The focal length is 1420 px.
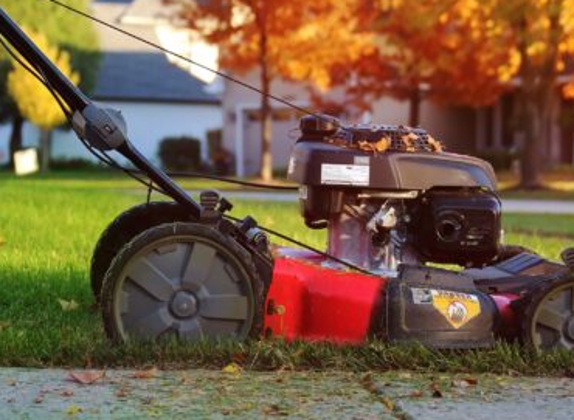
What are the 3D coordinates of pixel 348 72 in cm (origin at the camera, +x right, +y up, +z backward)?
(140, 320, -3338)

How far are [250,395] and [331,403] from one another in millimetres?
217

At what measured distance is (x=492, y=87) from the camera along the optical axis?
3095 cm

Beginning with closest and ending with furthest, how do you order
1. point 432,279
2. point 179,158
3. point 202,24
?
1. point 432,279
2. point 202,24
3. point 179,158

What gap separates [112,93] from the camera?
2052 inches

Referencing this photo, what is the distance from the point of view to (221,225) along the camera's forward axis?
14.4ft

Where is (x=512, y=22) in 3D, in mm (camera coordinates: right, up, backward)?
(3655, 3052, -23781)

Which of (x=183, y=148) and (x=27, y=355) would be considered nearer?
(x=27, y=355)

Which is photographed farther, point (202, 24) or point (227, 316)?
point (202, 24)

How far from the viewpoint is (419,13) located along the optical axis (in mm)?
24305

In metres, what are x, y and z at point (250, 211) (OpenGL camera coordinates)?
(-0.33, -0.01, -12.63)

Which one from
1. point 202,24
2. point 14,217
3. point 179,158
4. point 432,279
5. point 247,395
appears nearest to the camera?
point 247,395

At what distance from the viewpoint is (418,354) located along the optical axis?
436cm

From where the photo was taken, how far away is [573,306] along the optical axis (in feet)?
14.8

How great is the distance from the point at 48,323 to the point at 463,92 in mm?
26915

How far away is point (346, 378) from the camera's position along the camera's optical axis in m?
4.08

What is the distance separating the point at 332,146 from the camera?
15.2 feet

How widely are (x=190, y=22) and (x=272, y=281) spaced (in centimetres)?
3093

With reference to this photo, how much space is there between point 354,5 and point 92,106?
2884 centimetres

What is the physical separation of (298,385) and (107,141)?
1.02 meters

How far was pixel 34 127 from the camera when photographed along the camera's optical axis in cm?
5399

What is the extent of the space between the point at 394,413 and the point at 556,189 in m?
22.1

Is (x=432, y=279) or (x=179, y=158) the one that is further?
(x=179, y=158)
